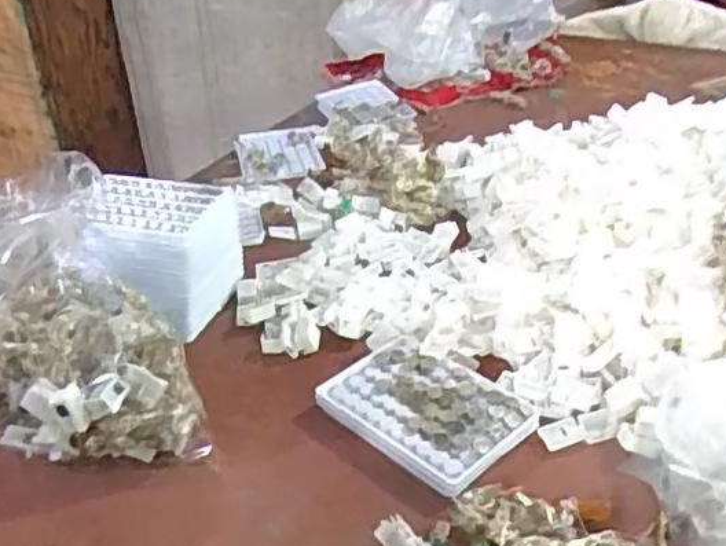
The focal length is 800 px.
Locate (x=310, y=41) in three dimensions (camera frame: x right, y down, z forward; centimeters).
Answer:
(-7.9, -34.3, 119.3)

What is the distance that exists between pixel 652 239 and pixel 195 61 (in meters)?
0.938

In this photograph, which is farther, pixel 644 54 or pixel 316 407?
pixel 644 54

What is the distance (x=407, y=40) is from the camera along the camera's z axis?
41.28 inches

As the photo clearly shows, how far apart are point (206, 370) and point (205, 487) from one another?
0.397ft

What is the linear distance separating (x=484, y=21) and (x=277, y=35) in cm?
32.1

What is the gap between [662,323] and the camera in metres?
0.595

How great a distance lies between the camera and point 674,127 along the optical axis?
767mm

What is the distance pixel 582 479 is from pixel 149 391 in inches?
11.41

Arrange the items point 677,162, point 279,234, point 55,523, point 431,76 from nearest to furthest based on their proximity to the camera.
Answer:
point 55,523
point 677,162
point 279,234
point 431,76

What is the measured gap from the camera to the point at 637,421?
526 mm

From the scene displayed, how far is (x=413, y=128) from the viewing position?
1015mm

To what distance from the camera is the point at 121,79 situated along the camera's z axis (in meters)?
1.433

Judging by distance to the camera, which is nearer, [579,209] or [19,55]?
[579,209]

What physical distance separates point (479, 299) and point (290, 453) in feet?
0.685

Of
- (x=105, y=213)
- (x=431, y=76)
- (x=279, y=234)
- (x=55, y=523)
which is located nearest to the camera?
(x=55, y=523)

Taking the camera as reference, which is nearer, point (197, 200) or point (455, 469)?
point (455, 469)

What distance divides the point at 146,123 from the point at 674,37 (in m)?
0.923

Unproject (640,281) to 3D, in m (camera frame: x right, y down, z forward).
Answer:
(0.213, 0.006, 0.621)

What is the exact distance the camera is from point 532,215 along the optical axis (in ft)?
2.333

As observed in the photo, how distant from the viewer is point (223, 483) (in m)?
0.515

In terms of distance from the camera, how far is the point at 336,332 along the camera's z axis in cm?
64.9

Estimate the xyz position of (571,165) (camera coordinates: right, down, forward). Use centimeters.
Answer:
(19.0, -9.8, 73.3)
